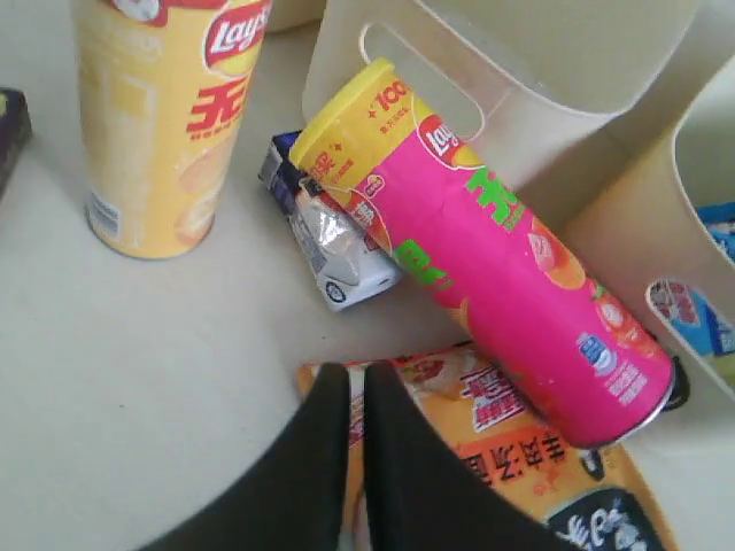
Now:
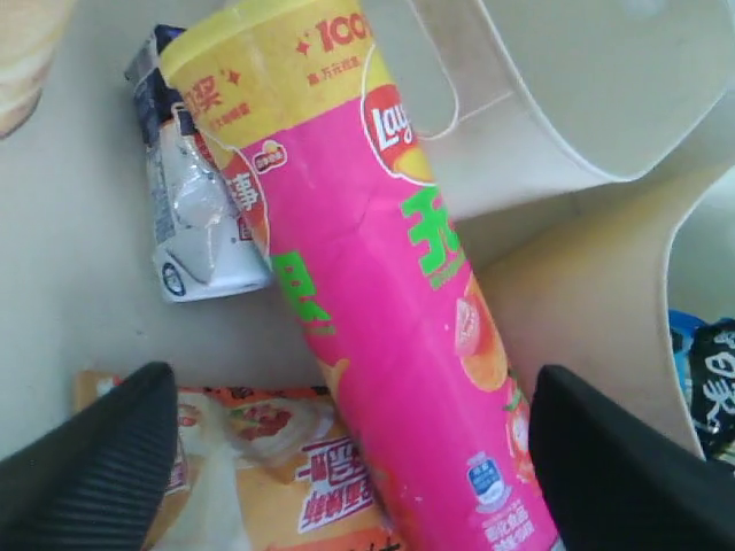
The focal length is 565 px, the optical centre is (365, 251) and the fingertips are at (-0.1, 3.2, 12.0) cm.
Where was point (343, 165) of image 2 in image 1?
[420, 174]
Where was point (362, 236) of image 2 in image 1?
[447, 213]
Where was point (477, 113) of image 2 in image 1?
[495, 110]
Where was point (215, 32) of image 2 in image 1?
[320, 125]
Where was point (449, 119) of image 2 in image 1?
[480, 121]
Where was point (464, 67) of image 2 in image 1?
[475, 85]
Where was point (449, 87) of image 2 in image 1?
[471, 101]
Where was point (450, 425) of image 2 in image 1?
[554, 319]
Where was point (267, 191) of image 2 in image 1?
[378, 207]
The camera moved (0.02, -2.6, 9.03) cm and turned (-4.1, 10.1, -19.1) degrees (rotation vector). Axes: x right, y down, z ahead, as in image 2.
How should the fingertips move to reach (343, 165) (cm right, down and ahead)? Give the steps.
Match in image 1: (420, 174)
Lens distortion: small, but the parallax is too slight for a reliable depth
Estimated depth ≈ 17.1 cm
Right of the camera = (x − centre x) × depth / focal length = (343 − 365) × 17.1 / 565 = -0.7 cm
Down from the camera = (y − centre y) × depth / focal length = (165 − 251) × 17.1 / 565 = -2.6 cm
From the fingertips = (right, down, depth) − fingertips = (-0.7, -2.6, 17.1) − (-0.1, 3.2, 12.0) = (-0.6, -5.8, 5.1) cm
Is that point where the fingertips would close? no
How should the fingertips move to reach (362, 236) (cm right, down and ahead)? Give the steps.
Match in image 1: (447, 213)
Lens distortion: small
Without the rotation = (447, 213) rotated by (4.1, -10.1, 19.1) degrees = (363, 186)
Parallax in y = 186 − 236 = -50 px
Pixels from centre = 186 − 251 = -65 px
Depth = (focal length × move down − pixels from centre × move ahead) / parallax = (565 × (-2.6) − (-65) × 9.03) / (-50) = (-1469 − (-586.95)) / (-50) = -882.05 / (-50) = 17.6 cm
Right of the camera = (x − centre x) × depth / focal length = (362 − 365) × 17.6 / 565 = -0.1 cm
Down from the camera = (y − centre y) × depth / focal length = (236 − 251) × 17.6 / 565 = -0.5 cm
From the fingertips = (right, down, depth) − fingertips = (-0.1, -0.5, 17.6) − (-0.1, 3.2, 12.0) = (0.0, -3.7, 5.6) cm
Is that point where the fingertips would close? no
